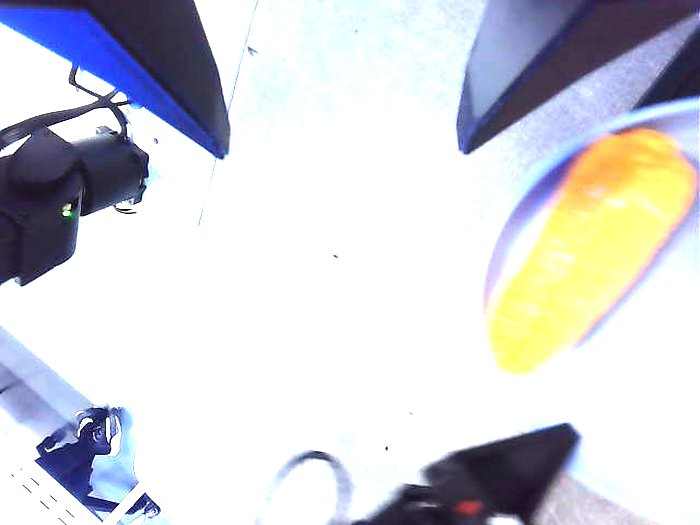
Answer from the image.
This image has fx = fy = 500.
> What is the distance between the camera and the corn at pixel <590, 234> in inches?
~9.8 inches
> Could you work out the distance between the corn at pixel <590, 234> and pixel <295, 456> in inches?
~15.1 inches
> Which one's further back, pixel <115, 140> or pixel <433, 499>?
pixel <115, 140>
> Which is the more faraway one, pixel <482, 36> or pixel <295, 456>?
pixel <295, 456>
